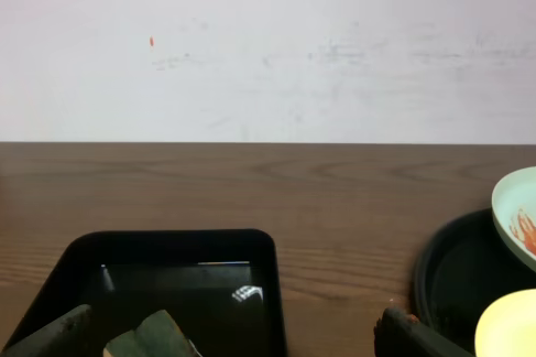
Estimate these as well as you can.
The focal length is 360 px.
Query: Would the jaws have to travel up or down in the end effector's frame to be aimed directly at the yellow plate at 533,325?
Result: It's down in the gripper's frame.
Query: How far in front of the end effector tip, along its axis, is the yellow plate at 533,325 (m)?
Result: The yellow plate at 533,325: 0.128m.
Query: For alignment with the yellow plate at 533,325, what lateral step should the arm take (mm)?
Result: That's 224mm right.
